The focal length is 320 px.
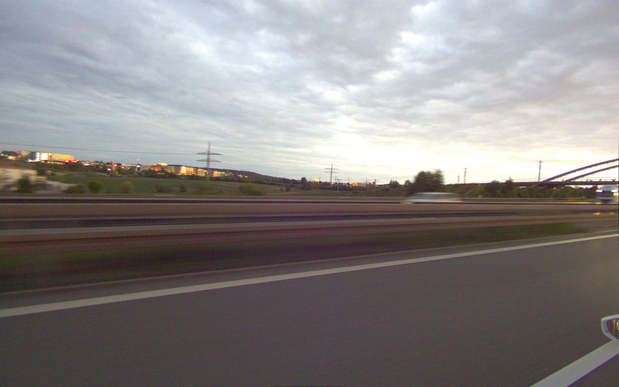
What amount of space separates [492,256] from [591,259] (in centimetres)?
246

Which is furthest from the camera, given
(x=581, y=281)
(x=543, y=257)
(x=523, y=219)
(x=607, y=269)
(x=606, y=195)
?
(x=606, y=195)

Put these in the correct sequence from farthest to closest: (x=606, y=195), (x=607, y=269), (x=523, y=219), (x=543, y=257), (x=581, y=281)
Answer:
1. (x=606, y=195)
2. (x=523, y=219)
3. (x=543, y=257)
4. (x=607, y=269)
5. (x=581, y=281)

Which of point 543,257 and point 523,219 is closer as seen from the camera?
point 543,257

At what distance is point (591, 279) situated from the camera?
599 centimetres

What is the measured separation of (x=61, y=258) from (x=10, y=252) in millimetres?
1488

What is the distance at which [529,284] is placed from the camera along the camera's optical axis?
18.4 feet

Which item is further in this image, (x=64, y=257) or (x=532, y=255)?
(x=532, y=255)

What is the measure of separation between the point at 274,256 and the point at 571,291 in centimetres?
535

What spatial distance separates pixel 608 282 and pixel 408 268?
352 centimetres

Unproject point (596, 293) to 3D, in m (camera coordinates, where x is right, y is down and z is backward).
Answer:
(4.60, 1.52, -5.12)

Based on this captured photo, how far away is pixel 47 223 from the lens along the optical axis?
7.23m

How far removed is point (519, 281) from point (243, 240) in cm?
523

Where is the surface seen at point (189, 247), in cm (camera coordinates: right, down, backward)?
(-246, 100, -639)

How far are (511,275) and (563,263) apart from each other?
2347mm

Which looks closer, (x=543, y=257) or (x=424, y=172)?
(x=543, y=257)

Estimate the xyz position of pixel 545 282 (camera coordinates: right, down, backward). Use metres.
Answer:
(4.19, 1.49, -5.71)

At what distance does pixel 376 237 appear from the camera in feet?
28.9

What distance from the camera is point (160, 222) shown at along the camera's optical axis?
27.7ft

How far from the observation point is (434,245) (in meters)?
9.07

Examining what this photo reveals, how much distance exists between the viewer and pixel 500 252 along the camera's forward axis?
344 inches

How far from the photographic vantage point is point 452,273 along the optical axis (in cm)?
623

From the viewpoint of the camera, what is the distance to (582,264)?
24.1ft
